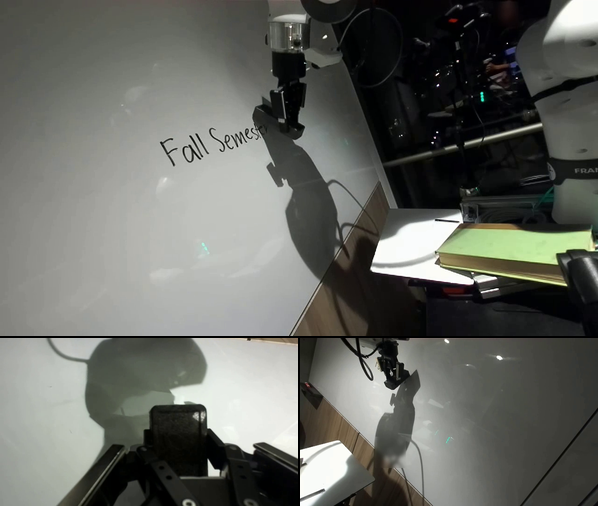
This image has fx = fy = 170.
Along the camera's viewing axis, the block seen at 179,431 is 16 cm out.
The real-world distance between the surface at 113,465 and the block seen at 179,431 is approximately 7 cm.
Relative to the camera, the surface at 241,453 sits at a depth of 12 cm.
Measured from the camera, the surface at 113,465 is 10 cm away.
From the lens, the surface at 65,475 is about 21 cm away.
